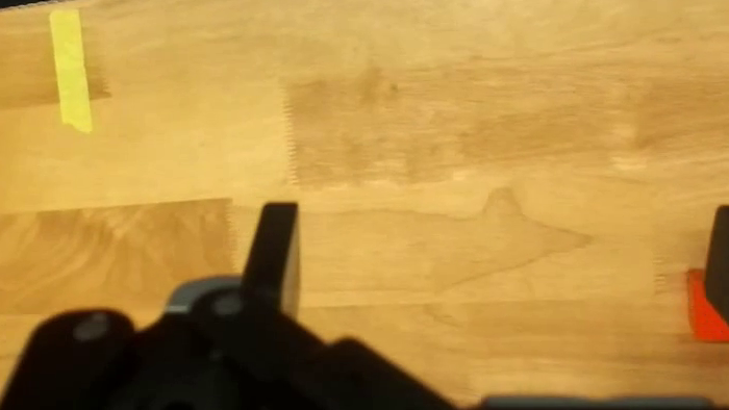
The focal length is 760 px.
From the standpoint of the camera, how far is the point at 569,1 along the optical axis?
442mm

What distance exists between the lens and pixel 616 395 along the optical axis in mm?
471

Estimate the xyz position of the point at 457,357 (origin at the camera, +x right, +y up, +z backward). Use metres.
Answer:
(0.059, -0.096, -0.494)

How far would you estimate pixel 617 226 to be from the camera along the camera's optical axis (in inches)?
17.91

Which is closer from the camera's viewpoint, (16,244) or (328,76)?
(328,76)

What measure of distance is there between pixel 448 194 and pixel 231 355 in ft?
1.249

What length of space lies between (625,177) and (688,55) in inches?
3.06

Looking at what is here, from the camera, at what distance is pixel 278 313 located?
116 millimetres

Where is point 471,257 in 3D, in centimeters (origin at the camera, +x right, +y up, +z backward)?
(6.7, -3.2, -48.2)

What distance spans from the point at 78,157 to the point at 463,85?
282 mm

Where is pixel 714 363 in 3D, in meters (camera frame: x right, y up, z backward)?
(0.202, -0.091, -0.452)

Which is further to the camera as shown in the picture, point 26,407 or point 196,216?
point 196,216

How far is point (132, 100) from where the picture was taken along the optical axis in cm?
52.9

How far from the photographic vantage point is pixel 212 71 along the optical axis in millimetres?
510

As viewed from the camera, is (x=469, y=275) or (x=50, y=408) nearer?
(x=50, y=408)

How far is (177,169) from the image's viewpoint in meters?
0.527

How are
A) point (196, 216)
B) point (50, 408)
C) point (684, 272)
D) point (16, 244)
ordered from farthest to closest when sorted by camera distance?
point (16, 244), point (196, 216), point (684, 272), point (50, 408)

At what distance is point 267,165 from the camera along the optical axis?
0.509 m

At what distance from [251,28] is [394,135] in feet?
0.392

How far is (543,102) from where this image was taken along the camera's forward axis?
0.455 m

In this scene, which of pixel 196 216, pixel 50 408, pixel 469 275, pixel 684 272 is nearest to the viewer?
pixel 50 408

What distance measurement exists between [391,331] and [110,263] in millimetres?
209

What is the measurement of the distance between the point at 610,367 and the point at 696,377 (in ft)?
0.155
